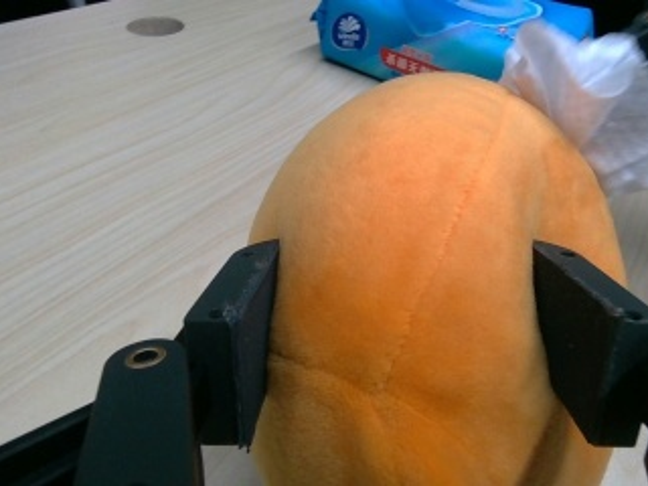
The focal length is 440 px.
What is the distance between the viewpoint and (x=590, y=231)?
0.097 metres

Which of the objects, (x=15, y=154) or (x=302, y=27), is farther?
(x=302, y=27)

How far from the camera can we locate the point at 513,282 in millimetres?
83

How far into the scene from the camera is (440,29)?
1.000 ft

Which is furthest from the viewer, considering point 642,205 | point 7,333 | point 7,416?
point 642,205

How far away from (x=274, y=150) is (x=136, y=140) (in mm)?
86

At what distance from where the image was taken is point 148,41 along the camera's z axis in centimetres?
39.4

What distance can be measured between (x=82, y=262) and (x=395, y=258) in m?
0.182

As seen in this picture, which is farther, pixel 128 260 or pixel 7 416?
pixel 128 260

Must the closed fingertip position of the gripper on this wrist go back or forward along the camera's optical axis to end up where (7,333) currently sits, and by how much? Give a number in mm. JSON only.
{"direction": "forward", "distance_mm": 75}

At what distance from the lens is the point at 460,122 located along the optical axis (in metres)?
0.091

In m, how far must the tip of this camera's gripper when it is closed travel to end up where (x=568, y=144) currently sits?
0.059

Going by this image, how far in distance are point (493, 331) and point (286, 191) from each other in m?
0.053

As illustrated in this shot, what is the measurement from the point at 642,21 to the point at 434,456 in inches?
6.26

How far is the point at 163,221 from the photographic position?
0.235m

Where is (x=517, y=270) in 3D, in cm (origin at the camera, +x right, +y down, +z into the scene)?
(3.8, 0.5, 8.4)

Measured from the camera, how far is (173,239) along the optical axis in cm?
22.6

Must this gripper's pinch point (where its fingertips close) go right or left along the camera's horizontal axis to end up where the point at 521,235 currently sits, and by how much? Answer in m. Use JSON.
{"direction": "right", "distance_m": 0.021}

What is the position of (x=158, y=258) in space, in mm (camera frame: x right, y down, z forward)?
(-78, 7, 217)

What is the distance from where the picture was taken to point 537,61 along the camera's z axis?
0.366ft

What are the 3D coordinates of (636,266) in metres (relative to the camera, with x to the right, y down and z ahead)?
(0.169, 0.013, 0.223)

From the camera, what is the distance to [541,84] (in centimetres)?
11.4

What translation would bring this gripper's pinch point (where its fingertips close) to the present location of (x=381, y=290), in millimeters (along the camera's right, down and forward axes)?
(-9, 1, -30)

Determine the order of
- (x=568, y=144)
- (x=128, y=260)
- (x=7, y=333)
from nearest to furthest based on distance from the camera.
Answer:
(x=568, y=144) → (x=7, y=333) → (x=128, y=260)

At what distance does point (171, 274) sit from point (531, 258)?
167mm

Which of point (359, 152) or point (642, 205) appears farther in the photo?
point (642, 205)

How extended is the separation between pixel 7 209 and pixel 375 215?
0.230m
